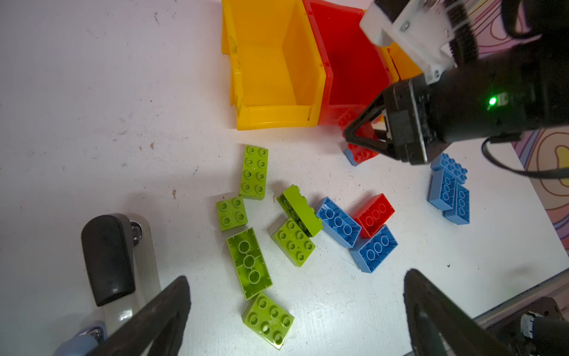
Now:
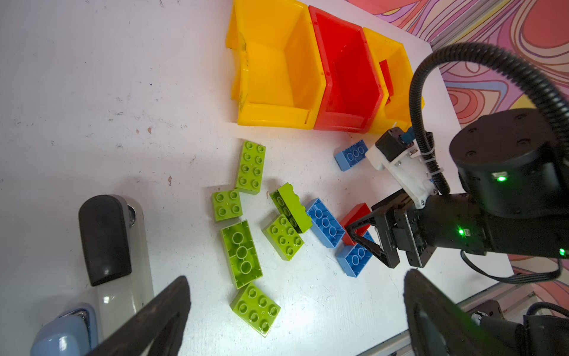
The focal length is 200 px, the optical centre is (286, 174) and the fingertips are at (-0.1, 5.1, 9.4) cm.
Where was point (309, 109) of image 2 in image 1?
[311, 105]
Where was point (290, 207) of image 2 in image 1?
[297, 210]
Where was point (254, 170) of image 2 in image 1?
[257, 175]
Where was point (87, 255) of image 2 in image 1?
[91, 275]
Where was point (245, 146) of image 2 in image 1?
[247, 152]
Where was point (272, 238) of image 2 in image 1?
[281, 245]
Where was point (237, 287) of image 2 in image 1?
[246, 297]
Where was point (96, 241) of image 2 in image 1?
[99, 261]
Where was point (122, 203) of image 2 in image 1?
[123, 222]
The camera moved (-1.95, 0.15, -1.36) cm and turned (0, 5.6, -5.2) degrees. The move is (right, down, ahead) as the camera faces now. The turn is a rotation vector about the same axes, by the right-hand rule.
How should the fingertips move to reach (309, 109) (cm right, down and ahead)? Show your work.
Match in image 1: (311, 105)
Lens distortion: small
With the camera's turn undone = (311, 105) rotated by (0, -5.6, 5.2) degrees = (297, 107)
Parallax in x = 297 - 309 = -12 px
Pixels from centre = 297 - 286 = 11 px
Depth = (focal length · move right - pixels from centre · move ahead) / parallax = (200 · (-1.95) - 11 · (-1.36)) / (-12) = (-390 - (-14.96)) / (-12) = -375.04 / (-12) = 31.3 cm
Right of the camera ≈ 3.6 cm
Down from the camera ≈ -9.4 cm
Offset = (right, down, depth) - fingertips = (3.6, -9.4, 31.3) - (-0.1, 5.1, 9.4) = (3.7, -14.5, 21.9) cm
If I closed now, would that point be between the fingertips? no
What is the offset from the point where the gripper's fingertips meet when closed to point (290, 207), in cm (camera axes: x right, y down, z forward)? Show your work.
Match in image 1: (297, 210)
Lens distortion: small
With the camera's turn undone = (297, 210) rotated by (0, -5.6, 5.2) degrees = (274, 210)
Parallax in x = 274 - 290 = -16 px
Pixels from centre = 274 - 286 = -12 px
Depth = (focal length · move right - pixels from centre · move ahead) / parallax = (200 · (-1.95) - (-12) · (-1.36)) / (-16) = (-390 - 16.32) / (-16) = -406.32 / (-16) = 25.4 cm
Right of the camera ≈ 0.5 cm
Down from the camera ≈ 3.9 cm
Offset = (right, down, depth) - fingertips = (0.5, 3.9, 25.4) - (-0.1, 5.1, 9.4) = (0.6, -1.2, 16.0) cm
If I closed now, would that point be between the fingertips? no
